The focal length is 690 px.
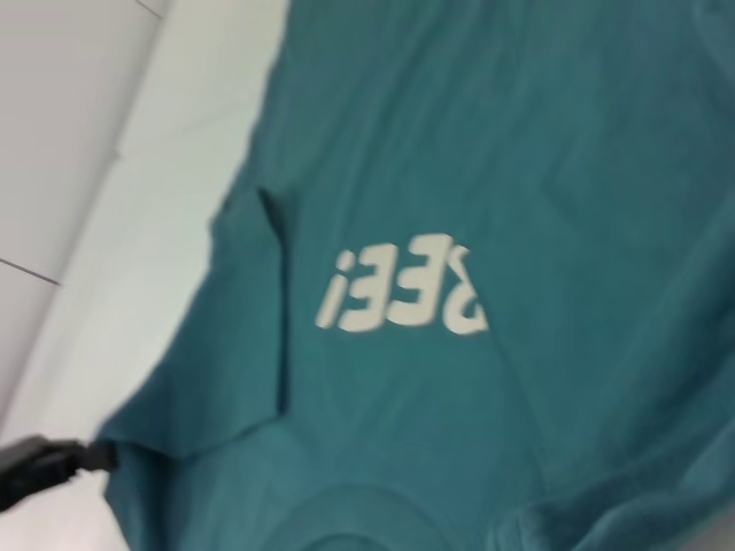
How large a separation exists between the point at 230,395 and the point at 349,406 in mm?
123

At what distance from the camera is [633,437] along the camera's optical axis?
0.847 feet

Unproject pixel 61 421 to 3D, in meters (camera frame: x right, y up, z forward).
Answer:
(-0.308, -0.142, 0.691)

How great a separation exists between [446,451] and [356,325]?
0.359 ft

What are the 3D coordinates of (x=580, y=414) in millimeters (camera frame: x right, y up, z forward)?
(82, -55, 279)

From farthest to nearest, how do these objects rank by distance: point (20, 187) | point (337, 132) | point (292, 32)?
point (20, 187) > point (292, 32) > point (337, 132)

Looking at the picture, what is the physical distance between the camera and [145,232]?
730 millimetres

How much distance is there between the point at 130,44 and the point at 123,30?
0.02 meters

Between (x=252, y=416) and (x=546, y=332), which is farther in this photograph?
(x=252, y=416)

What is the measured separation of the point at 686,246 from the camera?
0.28 metres

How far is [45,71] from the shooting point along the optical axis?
34.85 inches

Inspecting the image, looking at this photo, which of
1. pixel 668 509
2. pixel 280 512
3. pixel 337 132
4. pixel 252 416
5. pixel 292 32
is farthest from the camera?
pixel 292 32

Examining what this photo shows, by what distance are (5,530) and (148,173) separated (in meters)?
0.40

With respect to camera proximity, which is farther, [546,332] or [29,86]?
[29,86]

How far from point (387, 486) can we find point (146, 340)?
0.35 m

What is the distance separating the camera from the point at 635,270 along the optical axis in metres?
0.29

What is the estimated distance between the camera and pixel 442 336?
1.163ft

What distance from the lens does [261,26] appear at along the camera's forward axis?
71.2 cm

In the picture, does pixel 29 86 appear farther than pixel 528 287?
Yes

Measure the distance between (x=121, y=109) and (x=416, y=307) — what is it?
72.0 centimetres

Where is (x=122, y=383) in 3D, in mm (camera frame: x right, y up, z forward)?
(-224, -94, 623)

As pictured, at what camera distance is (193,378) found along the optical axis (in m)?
0.52

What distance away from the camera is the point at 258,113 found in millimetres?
628
